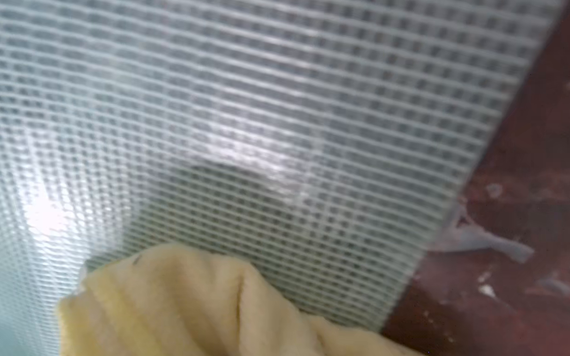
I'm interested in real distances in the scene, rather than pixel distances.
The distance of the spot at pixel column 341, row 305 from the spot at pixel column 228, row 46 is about 0.074 metres.
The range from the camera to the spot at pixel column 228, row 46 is 0.069 metres.
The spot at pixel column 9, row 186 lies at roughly 0.101 metres from the camera.
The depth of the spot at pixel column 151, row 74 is 0.074 metres.
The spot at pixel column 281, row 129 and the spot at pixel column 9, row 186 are 0.096 metres apart.
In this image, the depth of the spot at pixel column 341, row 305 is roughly 0.093 metres.
